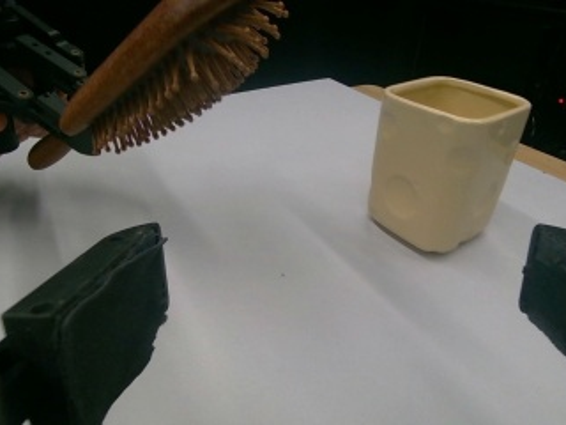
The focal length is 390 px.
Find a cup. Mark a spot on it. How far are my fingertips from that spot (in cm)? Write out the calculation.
Where the fingertips would meet: at (338, 242), depth: about 11.2 cm
Cup: at (451, 124), depth: about 23.0 cm
Ahead = object depth - fingertip depth = 23.0 - 11.2 = 11.8 cm
Right of the fingertips: about 7.8 cm
Down from the fingertips: about -6.2 cm
Distance = sqrt(ahead^2 + right^2 + down^2) = sqrt(11.8^2 + 7.8^2 + (-6.2)^2) = 15.4 cm
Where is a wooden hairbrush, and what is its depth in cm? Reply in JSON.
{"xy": [193, 48], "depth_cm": 16.0}
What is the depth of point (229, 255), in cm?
28.5
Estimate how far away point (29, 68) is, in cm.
26.2
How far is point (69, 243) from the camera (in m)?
0.29
